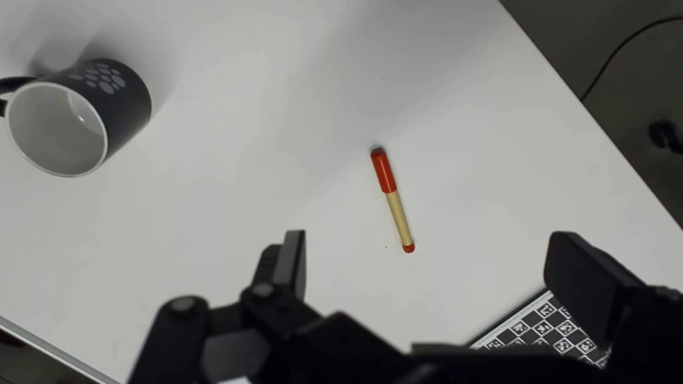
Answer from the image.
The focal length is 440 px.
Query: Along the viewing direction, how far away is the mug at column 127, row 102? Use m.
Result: From the lens, the mug at column 127, row 102 is about 0.400 meters away.
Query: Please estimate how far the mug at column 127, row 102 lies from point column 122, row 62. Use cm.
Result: The distance from the mug at column 127, row 102 to point column 122, row 62 is 5.4 centimeters.
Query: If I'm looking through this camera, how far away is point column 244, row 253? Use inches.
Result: Point column 244, row 253 has a depth from the camera of 20.7 inches.
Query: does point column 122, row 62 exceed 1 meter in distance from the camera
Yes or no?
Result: no
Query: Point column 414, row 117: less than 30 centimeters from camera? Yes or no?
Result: no
